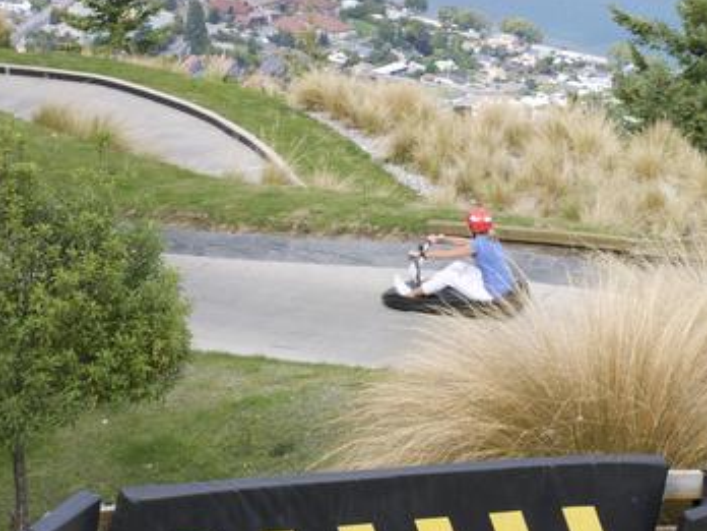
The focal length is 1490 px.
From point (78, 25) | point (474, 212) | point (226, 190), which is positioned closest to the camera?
point (474, 212)

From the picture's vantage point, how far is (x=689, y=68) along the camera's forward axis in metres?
23.7

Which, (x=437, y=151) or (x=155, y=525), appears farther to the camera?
(x=437, y=151)

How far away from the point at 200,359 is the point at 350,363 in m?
1.23

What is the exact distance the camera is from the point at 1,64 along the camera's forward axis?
2507 centimetres

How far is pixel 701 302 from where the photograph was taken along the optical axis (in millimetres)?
8986

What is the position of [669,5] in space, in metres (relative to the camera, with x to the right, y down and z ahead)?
(11.18, -9.20, 52.32)

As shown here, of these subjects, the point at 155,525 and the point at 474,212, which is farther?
the point at 474,212

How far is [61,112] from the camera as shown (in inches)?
797

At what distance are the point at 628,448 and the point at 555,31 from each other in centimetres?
4680

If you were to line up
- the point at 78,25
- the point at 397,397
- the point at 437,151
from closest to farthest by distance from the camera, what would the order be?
the point at 397,397 → the point at 437,151 → the point at 78,25

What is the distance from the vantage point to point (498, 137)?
20706 mm

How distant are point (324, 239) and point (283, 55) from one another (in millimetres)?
18642

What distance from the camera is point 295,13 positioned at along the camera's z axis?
45104 mm

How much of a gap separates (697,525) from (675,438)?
0.80m

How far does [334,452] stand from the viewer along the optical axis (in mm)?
8559

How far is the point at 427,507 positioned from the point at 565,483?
715 mm

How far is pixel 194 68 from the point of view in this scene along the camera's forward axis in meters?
28.8

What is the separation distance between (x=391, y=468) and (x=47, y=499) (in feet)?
8.96

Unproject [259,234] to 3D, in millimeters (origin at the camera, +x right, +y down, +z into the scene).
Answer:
(-964, -312, 15229)

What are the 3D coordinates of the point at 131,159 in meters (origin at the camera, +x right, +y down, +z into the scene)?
(-2.69, -1.28, 18.07)

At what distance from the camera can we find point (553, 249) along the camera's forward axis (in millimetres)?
14466
